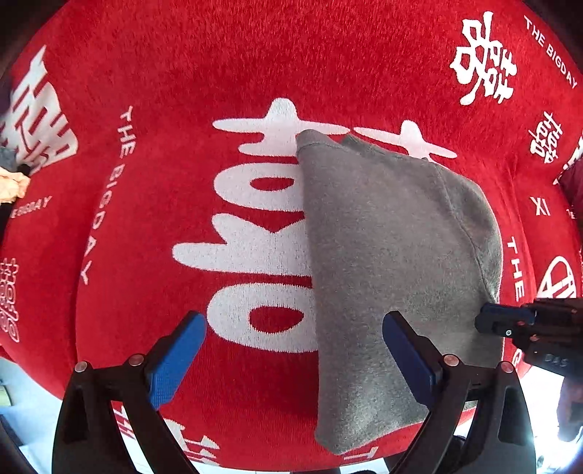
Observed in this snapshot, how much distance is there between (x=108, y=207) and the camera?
0.879 feet

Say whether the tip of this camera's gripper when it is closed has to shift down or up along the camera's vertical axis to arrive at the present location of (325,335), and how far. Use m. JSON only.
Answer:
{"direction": "down", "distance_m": 0.042}

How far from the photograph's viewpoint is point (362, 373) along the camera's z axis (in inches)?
6.07

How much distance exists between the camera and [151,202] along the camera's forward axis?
0.259 m

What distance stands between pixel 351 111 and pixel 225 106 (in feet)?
0.663

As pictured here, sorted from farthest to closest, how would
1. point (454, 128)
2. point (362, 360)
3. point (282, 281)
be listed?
point (454, 128) > point (282, 281) > point (362, 360)

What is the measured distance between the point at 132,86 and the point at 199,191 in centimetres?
28.1

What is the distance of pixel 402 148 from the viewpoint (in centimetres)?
30.0

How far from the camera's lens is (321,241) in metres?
0.220

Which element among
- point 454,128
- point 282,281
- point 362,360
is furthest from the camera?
point 454,128

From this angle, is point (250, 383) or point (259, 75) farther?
point (259, 75)

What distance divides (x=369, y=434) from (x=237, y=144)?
37.3cm

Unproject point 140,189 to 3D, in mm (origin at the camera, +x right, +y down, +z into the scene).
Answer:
(-218, -83, 270)

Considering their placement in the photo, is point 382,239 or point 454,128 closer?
point 382,239

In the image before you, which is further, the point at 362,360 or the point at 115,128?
the point at 115,128

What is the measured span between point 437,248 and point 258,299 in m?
0.194

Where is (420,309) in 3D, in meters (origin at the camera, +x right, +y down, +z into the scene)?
(0.124, 0.060, 0.185)

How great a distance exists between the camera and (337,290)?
195 mm

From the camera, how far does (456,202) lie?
229 millimetres

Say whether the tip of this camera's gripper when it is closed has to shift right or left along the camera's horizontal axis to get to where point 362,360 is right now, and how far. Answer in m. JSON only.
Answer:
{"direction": "right", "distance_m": 0.058}

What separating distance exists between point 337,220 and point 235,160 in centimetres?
15.9

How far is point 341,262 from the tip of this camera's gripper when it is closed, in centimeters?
9.0

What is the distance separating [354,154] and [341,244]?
13.2 cm

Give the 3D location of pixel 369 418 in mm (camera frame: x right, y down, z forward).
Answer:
(64, 141, 138)

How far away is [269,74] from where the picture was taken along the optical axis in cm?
26.7

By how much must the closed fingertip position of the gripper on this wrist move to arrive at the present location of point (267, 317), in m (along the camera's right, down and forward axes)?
(-0.022, 0.034, 0.080)

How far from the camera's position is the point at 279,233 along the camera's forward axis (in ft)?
0.783
